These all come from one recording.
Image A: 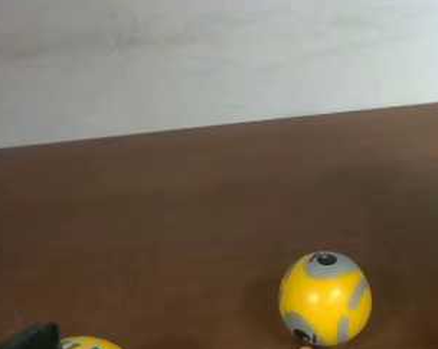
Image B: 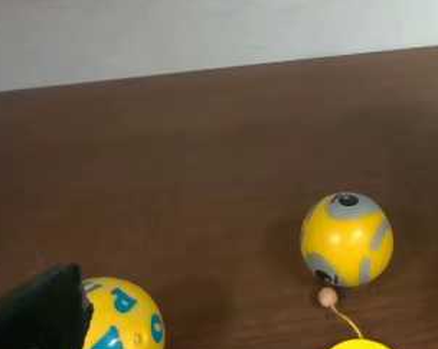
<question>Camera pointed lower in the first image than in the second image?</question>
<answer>no</answer>
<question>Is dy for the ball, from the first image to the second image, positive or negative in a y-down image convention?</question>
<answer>negative</answer>
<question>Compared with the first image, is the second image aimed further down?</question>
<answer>yes</answer>
